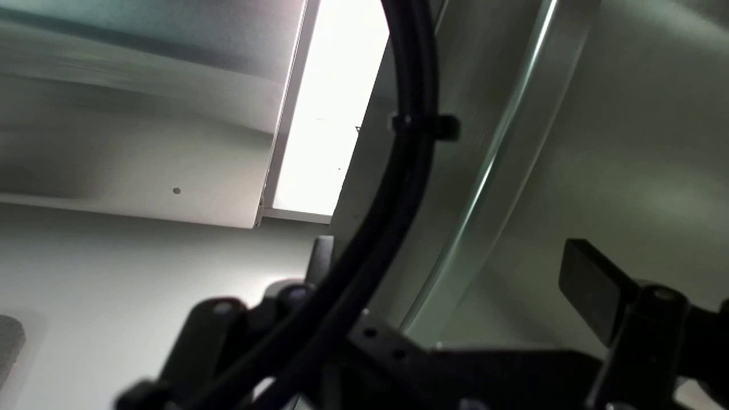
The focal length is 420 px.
What's the z-distance of the spot at pixel (164, 239) from the camera? Roughly is fine.
871 mm
Need the farther of the spot at pixel (142, 132) and the spot at pixel (181, 257) from the camera.
The spot at pixel (181, 257)
Judging by depth only, is the spot at pixel (179, 341) nearer to the viewer than the spot at pixel (26, 307)?
Yes
distance camera the spot at pixel (112, 249)
Roughly is fine.
821 mm
Find the depth of the spot at pixel (125, 196). Roughly is fine.
747 mm
If you measured straight from the spot at pixel (26, 307) to the spot at pixel (125, 196) with a ruler, what would you get? Roughly is fine.
232 mm
